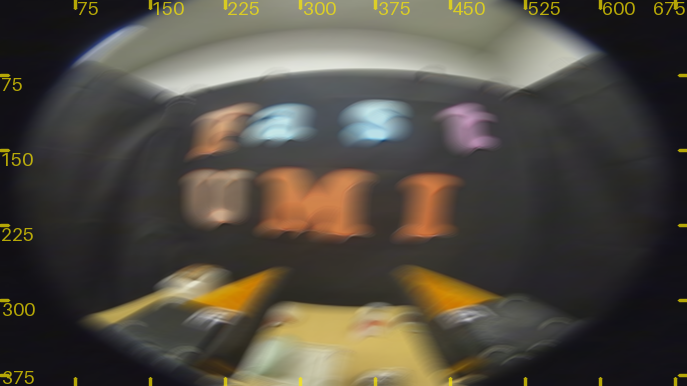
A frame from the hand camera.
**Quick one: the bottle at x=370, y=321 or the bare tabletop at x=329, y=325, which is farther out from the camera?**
the bare tabletop

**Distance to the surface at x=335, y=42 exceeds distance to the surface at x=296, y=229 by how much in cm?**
about 32.1 cm

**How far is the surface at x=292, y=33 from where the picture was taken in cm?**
about 111.7 cm

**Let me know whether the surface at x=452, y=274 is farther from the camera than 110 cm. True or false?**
false

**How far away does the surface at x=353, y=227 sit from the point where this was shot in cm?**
about 77.4 cm

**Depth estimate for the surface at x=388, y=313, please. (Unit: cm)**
about 70.3 cm

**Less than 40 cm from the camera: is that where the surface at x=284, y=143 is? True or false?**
false

